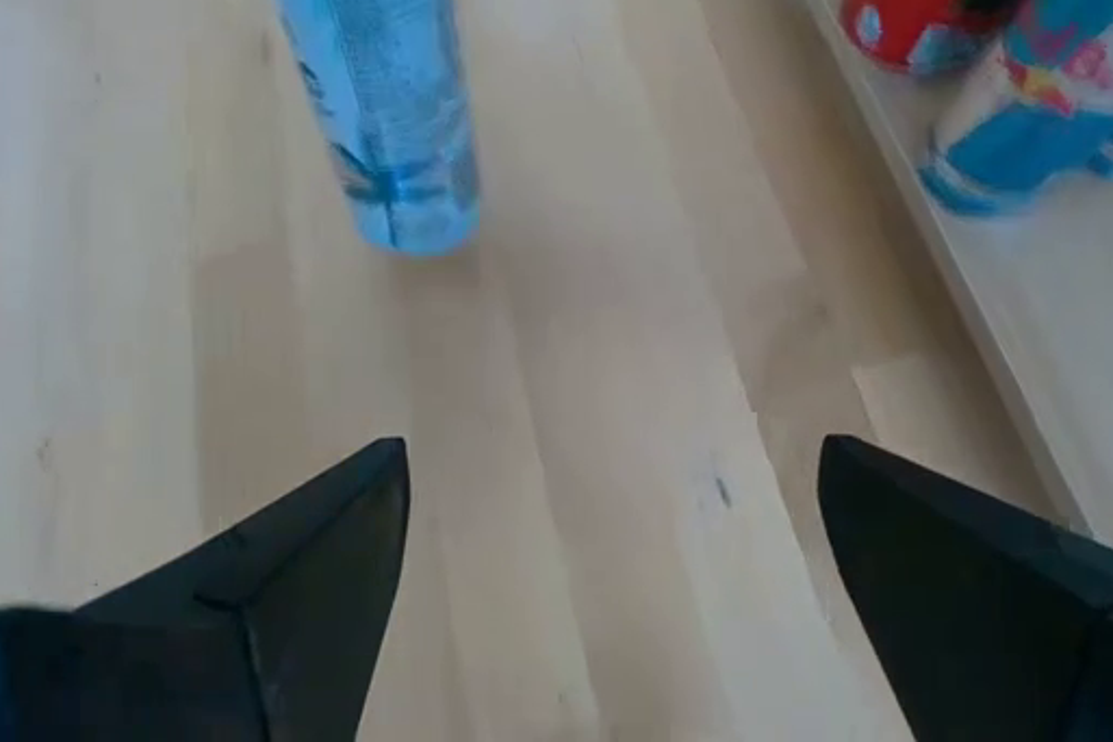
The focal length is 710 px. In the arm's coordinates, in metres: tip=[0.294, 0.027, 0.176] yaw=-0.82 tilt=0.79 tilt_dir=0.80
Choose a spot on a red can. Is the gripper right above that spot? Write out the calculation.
Red can: at (927, 7)
Going straight down, the gripper lands at: (599, 595)
Error right in the image ≈ 0.134 m
Error up in the image ≈ 0.211 m
Image right, in the arm's axes = (cos(yaw), sin(yaw)) = (cos(-0.82), sin(-0.82)) = (0.682, -0.731)
Image up, in the arm's axes = (-sin(yaw), cos(yaw)) = (0.731, 0.682)
Move = error right × image right + error up × image up = 0.134 × (0.682, -0.731) + 0.211 × (0.731, 0.682) = (0.246, 0.046) m
Goal = tip + move = (0.294, 0.027) + (0.246, 0.046) = (0.540, 0.073) m
Length of the move = √(0.246² + 0.046²) = 0.250 m
Lined up (within 0.02 m)? 0.250 ≥ 0.02, so no
